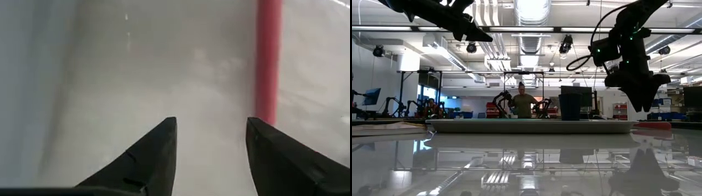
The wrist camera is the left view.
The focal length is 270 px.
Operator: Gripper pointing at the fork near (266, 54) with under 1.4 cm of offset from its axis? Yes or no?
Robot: No.
